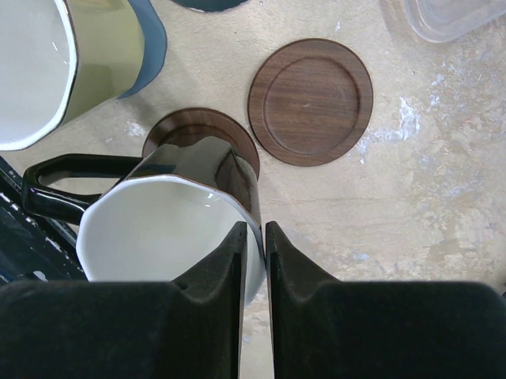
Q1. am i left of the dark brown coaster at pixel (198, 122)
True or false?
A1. false

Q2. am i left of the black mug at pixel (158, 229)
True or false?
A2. false

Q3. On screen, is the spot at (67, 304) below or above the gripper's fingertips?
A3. below

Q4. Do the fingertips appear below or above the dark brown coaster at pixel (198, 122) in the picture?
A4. below

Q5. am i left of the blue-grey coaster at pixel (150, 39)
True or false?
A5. false

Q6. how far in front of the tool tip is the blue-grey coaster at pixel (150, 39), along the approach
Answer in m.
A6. approximately 0.126 m

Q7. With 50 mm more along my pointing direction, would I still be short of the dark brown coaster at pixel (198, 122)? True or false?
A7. true

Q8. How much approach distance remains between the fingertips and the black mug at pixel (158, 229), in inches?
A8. approximately 0.5 in

